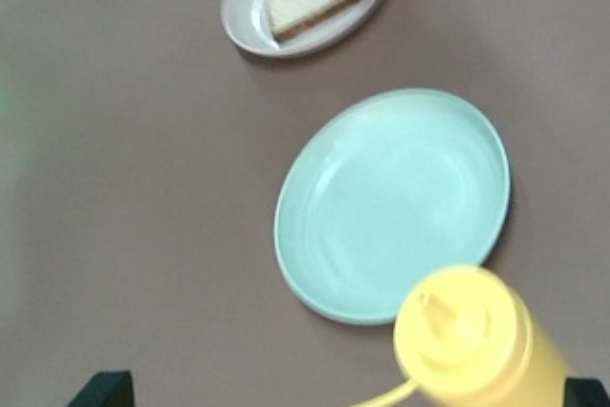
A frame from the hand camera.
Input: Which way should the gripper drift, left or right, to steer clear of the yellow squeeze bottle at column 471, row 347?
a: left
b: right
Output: a
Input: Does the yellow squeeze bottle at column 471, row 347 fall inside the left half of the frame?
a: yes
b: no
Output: b
